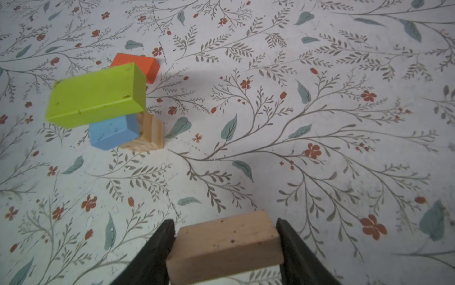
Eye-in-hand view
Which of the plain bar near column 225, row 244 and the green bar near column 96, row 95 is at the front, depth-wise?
plain bar

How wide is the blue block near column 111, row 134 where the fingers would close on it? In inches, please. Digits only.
0.8

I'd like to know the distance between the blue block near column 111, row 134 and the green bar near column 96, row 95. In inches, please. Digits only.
1.0

